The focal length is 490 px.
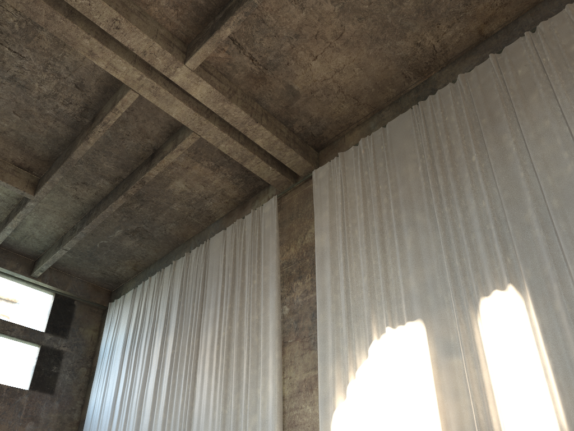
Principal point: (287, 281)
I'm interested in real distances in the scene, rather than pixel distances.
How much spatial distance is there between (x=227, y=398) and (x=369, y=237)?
167 inches

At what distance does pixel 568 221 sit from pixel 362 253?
329cm

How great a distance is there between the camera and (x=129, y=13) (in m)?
8.06

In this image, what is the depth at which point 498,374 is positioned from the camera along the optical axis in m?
6.21

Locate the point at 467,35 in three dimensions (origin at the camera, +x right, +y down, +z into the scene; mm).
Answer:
(3197, -4369, 8740)

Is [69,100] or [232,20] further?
[69,100]

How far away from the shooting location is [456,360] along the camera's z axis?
22.0ft

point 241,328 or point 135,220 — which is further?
point 135,220

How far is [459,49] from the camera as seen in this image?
8.96 meters

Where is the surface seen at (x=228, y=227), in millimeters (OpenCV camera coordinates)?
(-1456, -1369, 12362)

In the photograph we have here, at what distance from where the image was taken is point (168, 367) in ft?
38.8

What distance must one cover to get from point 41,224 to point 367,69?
31.3ft

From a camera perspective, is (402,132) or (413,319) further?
(402,132)

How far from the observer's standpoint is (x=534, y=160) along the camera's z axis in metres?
6.97

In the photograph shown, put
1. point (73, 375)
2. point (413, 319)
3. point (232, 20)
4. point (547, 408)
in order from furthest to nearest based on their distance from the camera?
point (73, 375) → point (232, 20) → point (413, 319) → point (547, 408)

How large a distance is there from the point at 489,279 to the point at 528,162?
1.85 metres

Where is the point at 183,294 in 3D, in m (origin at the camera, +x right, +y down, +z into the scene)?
(-2.66, 0.31, 12.69)

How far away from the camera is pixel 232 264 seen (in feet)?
37.9

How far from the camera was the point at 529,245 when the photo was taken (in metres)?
6.58

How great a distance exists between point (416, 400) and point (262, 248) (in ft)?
17.3

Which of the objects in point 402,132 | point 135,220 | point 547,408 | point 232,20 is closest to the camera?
point 547,408

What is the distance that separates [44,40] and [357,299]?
7.24 meters

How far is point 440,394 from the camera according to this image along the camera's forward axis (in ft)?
21.9
